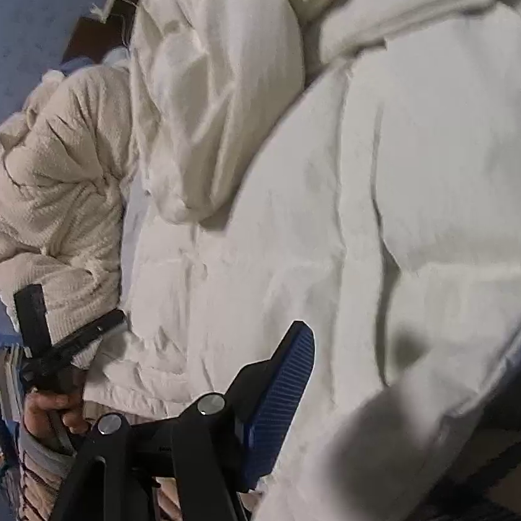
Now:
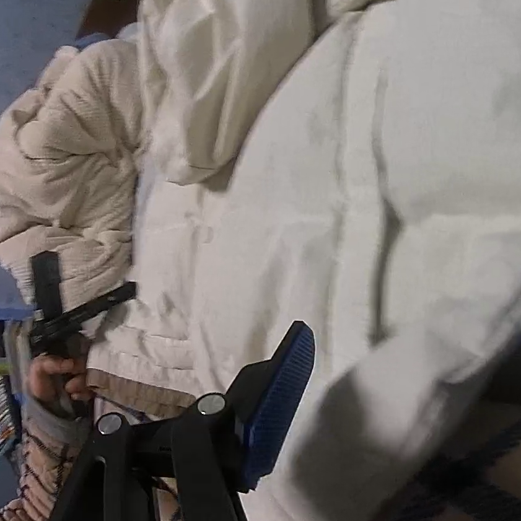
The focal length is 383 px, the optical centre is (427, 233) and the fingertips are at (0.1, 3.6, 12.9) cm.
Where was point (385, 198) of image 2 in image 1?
[383, 247]
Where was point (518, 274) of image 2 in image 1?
[510, 319]
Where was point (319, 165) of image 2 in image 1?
[317, 212]
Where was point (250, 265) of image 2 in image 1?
[248, 304]
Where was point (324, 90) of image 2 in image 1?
[320, 138]
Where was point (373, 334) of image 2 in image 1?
[377, 374]
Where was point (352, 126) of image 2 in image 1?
[349, 176]
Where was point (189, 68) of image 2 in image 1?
[184, 111]
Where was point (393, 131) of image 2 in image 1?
[388, 181]
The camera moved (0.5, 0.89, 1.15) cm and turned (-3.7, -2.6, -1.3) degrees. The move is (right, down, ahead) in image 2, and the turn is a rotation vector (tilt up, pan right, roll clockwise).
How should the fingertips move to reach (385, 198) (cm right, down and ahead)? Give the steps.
In image 1: (383, 247)
Lens distortion: small
With the camera's turn undone = (383, 247) rotated by (3.7, 2.6, 1.3) degrees = (401, 221)
Disparity in y = 221 − 198 = 23 px
Pixels from centre = 221 − 233 = -12 px
Depth = (focal length × move down − pixels from centre × move ahead) ÷ disparity = (383 × 0.89 − (-12) × 1.15) ÷ 23 = (340.87 − (-13.8)) ÷ 23 = 354.67 ÷ 23 = 15.4 cm
Right of the camera = (x − centre x) × depth ÷ focal length = (385 − 427) × 15.4 ÷ 383 = -1.7 cm
Down from the camera = (y − centre y) × depth ÷ focal length = (198 − 233) × 15.4 ÷ 383 = -1.4 cm
Offset = (right, down, depth) − fingertips = (-1.7, -1.4, 15.4) − (0.1, 3.6, 12.9) = (-1.8, -5.0, 2.5) cm
Is that point where the fingertips would close? no
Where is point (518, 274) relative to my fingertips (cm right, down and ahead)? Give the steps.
In image 1: (510, 319)
Lens distortion: too large to triangulate
Estimated depth ≈ 10.9 cm
Right of the camera = (x − centre x) × depth ÷ focal length = (518 − 427) × 10.9 ÷ 383 = 2.6 cm
Down from the camera = (y − centre y) × depth ÷ focal length = (274 − 233) × 10.9 ÷ 383 = 1.2 cm
Offset = (right, down, depth) − fingertips = (2.6, 1.2, 10.9) − (0.1, 3.6, 12.9) = (2.5, -2.4, -2.0) cm
Is that point where the fingertips would close? no
